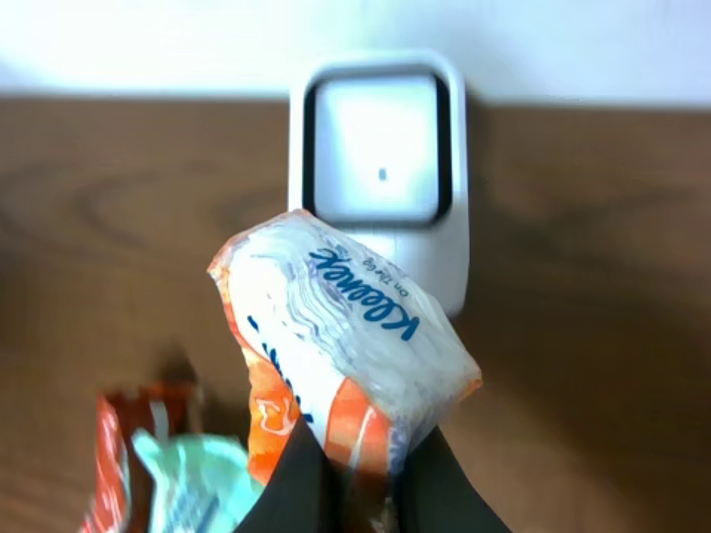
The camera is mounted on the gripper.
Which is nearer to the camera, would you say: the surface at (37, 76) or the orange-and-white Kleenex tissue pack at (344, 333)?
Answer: the orange-and-white Kleenex tissue pack at (344, 333)
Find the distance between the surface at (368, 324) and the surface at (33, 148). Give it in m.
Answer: 0.398 meters
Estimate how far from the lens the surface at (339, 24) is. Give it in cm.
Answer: 30.2 centimeters
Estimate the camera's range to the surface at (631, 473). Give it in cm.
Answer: 23.1 centimeters
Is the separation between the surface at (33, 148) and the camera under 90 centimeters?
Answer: yep
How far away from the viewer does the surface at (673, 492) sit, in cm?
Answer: 22.5 centimeters
